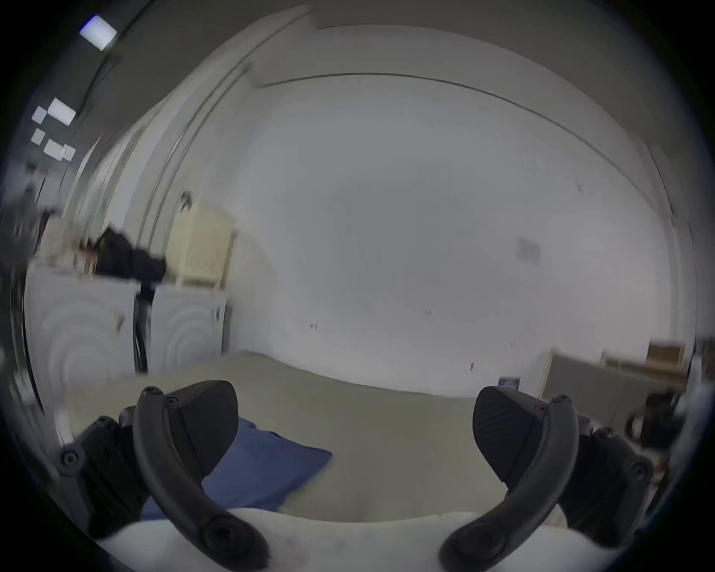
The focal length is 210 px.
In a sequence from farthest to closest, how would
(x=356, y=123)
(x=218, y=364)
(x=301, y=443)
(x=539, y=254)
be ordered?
(x=356, y=123) → (x=539, y=254) → (x=218, y=364) → (x=301, y=443)

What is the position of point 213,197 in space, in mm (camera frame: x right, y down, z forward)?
(-1258, -781, 1451)

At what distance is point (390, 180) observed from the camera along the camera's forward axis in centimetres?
125.1

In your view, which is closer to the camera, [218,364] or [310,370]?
[218,364]

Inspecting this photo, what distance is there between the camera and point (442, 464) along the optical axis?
0.463 meters

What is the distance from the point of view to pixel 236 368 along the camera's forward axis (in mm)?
941

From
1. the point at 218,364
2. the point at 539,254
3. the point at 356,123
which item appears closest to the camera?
the point at 218,364

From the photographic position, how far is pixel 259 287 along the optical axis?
4.278ft

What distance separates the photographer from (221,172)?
1.470 m

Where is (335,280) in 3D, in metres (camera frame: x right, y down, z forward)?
(-0.132, -0.035, 1.232)

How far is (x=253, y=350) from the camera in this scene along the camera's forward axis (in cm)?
125.8

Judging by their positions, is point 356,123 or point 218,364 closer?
point 218,364

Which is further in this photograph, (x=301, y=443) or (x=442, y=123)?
(x=442, y=123)

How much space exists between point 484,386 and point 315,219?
1.486m

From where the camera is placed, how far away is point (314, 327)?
1219 millimetres

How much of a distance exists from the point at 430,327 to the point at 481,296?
36.6 centimetres

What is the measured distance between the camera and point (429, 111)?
50.56 inches

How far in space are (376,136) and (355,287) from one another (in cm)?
112.3

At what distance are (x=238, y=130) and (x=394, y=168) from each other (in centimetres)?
168.0

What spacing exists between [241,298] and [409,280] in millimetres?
1110

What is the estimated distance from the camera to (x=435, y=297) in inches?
45.12

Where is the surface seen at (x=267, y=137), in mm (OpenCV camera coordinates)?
(-786, -1302, 1439)

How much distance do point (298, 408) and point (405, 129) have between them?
1.865m
